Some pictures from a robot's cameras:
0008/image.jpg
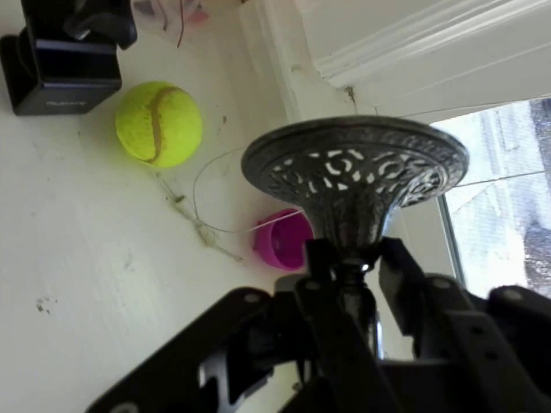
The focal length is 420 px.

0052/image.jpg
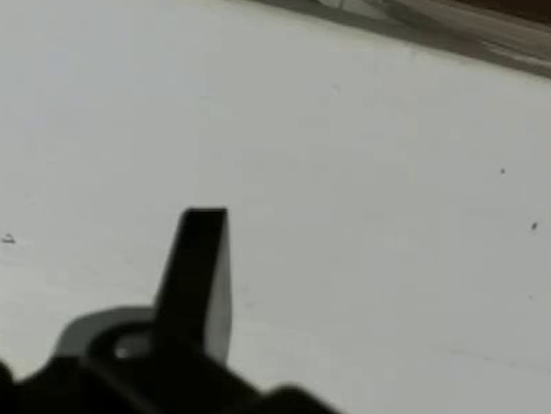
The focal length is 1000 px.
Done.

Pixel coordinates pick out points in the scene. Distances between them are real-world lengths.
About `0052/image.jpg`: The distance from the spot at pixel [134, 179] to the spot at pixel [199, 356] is 14 cm.
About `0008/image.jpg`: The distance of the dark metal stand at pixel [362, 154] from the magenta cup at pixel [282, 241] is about 28 cm.
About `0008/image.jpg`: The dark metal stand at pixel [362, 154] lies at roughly 15 cm from the camera.
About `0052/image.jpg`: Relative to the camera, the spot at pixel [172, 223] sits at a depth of 26 cm.
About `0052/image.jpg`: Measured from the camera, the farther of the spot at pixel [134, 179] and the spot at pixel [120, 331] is the spot at pixel [134, 179].
